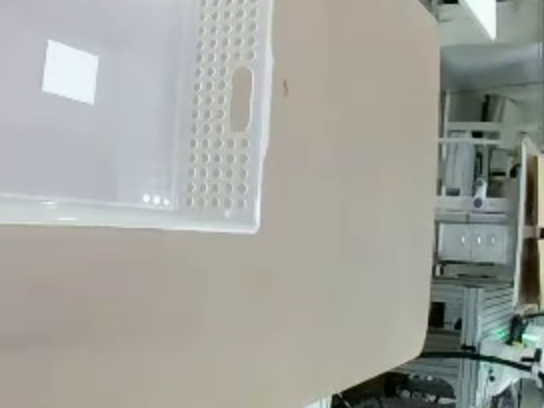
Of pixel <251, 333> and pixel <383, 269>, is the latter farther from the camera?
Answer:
yes
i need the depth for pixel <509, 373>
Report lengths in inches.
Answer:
104.2
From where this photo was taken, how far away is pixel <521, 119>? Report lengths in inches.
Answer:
184.5
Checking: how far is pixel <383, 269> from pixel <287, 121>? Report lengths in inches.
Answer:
14.1
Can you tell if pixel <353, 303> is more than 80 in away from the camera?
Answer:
no
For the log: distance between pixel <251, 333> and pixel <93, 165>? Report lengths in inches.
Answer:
10.9
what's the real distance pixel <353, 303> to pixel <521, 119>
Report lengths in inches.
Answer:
162.5
